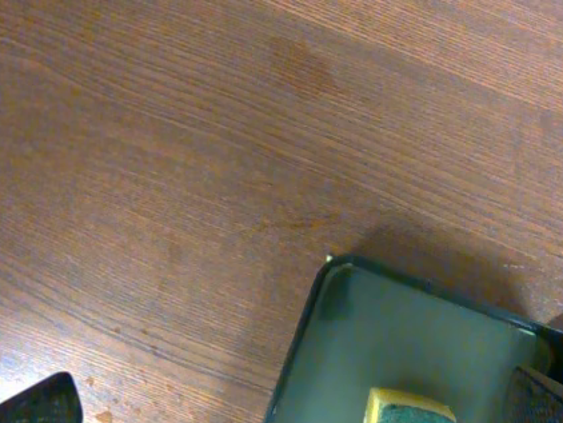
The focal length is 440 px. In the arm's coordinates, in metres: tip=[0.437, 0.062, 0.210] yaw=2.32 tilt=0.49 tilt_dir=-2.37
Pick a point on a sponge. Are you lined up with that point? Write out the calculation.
Sponge: at (408, 422)
Spot straight below the gripper: (298, 298)
Gap right in the image ≈ 0.073 m
Gap up in the image ≈ -0.076 m
Image right, in the arm's axes = (cos(yaw), sin(yaw)) = (cos(2.32), sin(2.32)) = (-0.681, 0.732)
Image up, in the arm's axes = (-sin(yaw), cos(yaw)) = (-0.732, -0.681)
Move = gap right × image right + gap up × image up = 0.073 × (-0.681, 0.732) + (-0.076) × (-0.732, -0.681) = (0.006, 0.105) m
Goal = tip + move = (0.437, 0.062) + (0.006, 0.105) = (0.443, 0.167) m
Length of the move = √(0.006² + 0.105²) = 0.105 m
Lined up (within 0.02 m)? 0.105 ≥ 0.02, so no
